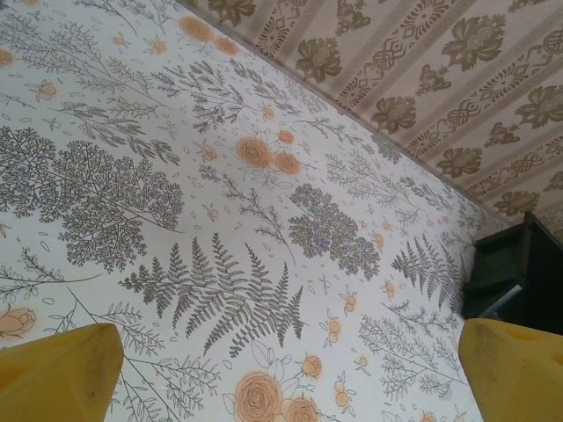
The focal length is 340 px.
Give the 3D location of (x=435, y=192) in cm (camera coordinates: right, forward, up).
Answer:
(22.9, 51.9, 2.8)

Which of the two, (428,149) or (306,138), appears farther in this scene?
(428,149)

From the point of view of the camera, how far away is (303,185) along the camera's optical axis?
38.9cm

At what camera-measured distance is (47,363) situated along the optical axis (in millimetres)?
69

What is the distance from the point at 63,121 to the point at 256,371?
0.262 m

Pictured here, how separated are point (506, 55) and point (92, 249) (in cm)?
49.7

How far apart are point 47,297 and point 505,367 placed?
0.851ft

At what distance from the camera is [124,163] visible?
0.297m

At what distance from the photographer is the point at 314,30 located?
0.452m

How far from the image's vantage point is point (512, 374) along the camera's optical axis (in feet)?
0.243

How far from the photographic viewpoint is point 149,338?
247 mm

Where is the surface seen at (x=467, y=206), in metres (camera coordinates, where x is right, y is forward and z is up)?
(0.295, 0.549, 0.009)

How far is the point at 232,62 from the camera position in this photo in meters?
0.424

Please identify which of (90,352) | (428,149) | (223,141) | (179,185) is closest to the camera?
(90,352)

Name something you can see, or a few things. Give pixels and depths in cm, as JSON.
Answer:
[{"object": "black bin", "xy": [519, 272], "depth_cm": 39.5}]

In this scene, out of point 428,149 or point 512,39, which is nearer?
point 512,39

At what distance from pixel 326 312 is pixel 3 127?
31.2 cm

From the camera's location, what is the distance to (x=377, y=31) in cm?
43.2
